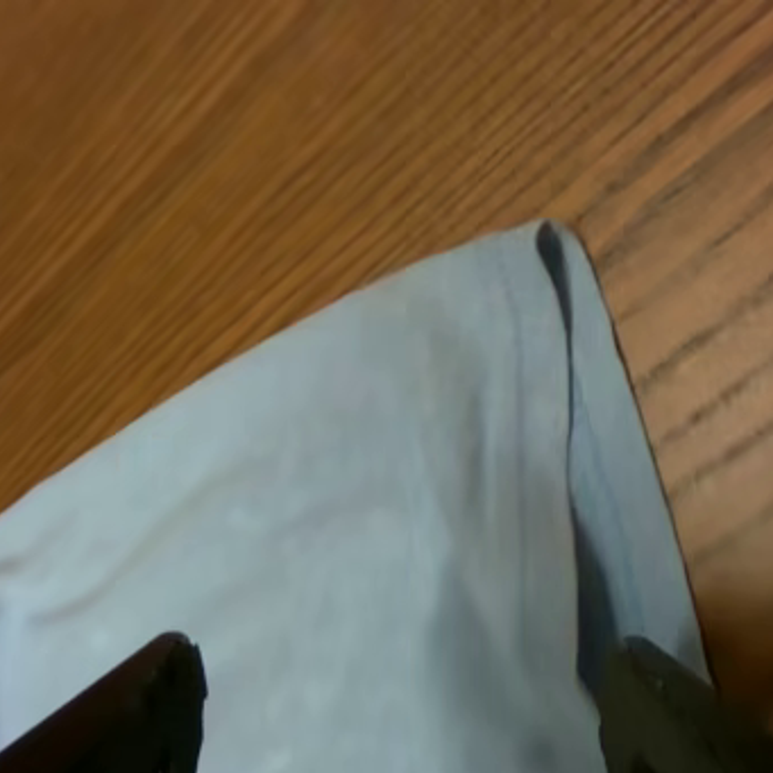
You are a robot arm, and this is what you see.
Q1. Should the end effector go left or right so it's aligned with the cloth at pixel <343, 517>?
A1. Left.

Q2. How much farther forward along the approach axis is the cloth at pixel <343, 517> than the fingertips?
A2. ~6.6 cm.

